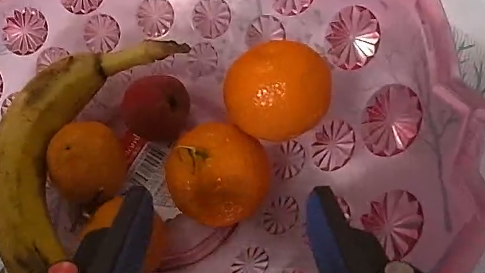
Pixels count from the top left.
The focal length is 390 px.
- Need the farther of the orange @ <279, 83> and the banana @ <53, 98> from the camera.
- the banana
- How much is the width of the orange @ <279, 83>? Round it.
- 2 inches
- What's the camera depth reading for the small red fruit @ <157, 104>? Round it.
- 7 inches
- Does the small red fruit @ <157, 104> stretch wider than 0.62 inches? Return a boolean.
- true
